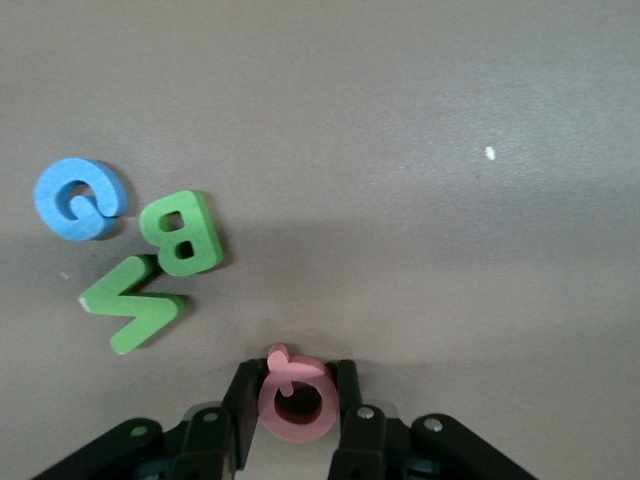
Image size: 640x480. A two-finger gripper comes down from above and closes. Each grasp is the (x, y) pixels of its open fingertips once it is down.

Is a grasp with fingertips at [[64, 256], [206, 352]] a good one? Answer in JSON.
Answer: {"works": true}

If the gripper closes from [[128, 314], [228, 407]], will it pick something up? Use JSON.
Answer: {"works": false, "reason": "finger_hits_object"}

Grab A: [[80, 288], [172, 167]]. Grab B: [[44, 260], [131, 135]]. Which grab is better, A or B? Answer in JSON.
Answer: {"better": "B", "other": "slips"}

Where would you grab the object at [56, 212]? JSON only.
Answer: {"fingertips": [[62, 263], [113, 132]]}

